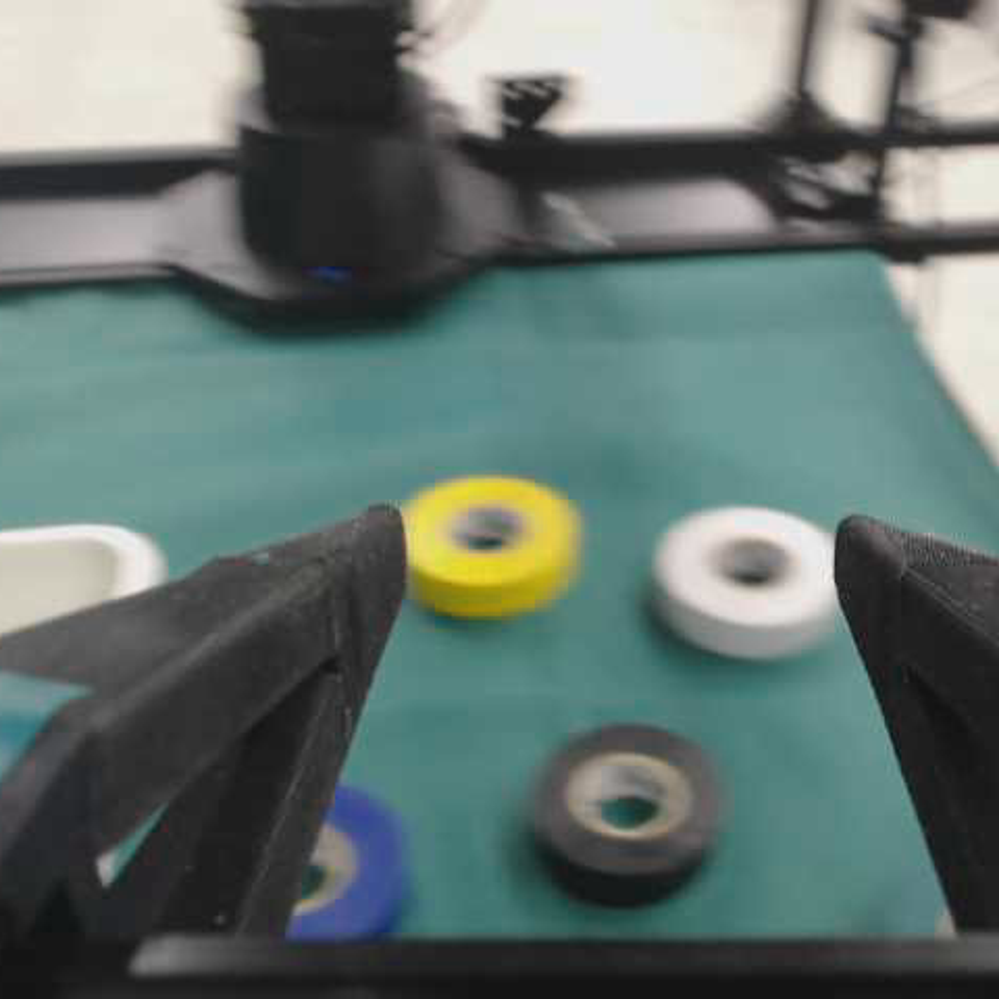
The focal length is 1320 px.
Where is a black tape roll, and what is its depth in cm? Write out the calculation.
Position in the image: (627, 800)
Edges: (531, 814), (721, 814)
Size in the image = 721 − 531 = 190 px
True size ≈ 6.5 cm
Distance = focal length × true size ÷ size in the image = 1320 × 6.5 ÷ 190 = 45.2 cm
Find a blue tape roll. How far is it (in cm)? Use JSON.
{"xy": [354, 904], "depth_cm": 42.1}
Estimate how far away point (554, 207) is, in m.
0.861
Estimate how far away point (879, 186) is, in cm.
92.5
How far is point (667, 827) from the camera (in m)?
0.452
